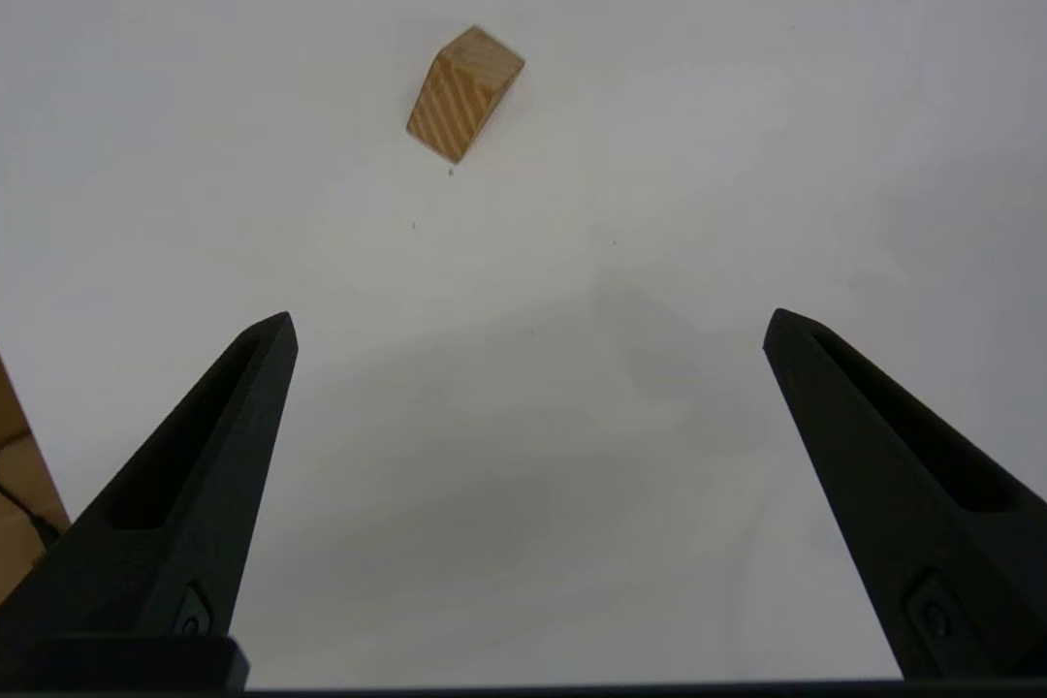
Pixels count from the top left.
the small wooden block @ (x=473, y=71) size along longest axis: 47 mm.
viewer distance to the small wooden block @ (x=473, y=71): 219 mm.
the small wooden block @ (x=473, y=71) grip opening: 26 mm.
